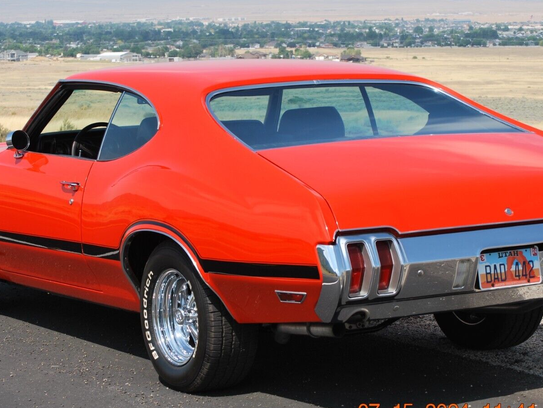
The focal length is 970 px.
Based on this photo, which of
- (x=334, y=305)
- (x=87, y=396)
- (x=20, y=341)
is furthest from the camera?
(x=20, y=341)

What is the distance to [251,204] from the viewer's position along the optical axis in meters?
4.14

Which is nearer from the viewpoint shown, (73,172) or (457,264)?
(457,264)

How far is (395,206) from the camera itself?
13.0 feet

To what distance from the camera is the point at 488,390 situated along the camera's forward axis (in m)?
4.72

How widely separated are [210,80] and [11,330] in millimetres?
2248

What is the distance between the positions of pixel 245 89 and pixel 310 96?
455mm

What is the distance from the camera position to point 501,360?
5259 millimetres

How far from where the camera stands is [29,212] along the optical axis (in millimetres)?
5482

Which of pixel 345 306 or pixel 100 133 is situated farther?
pixel 100 133

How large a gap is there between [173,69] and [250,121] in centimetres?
70

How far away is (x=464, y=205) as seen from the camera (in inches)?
161

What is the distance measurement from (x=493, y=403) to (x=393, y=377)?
586mm

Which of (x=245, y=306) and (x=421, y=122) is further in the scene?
(x=421, y=122)

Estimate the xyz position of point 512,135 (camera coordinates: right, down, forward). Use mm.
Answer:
(1253, -355, 5081)

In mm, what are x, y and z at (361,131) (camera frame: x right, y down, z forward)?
(470, -378, 5055)

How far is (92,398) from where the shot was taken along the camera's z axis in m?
4.67

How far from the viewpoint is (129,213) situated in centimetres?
476

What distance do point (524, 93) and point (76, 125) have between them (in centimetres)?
5816

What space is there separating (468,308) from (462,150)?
2.80 ft

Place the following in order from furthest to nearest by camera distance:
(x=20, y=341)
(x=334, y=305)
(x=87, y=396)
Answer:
(x=20, y=341) > (x=87, y=396) > (x=334, y=305)

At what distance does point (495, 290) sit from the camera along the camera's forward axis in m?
4.12

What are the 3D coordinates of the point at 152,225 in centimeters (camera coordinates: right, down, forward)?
(-56, 10, 459)
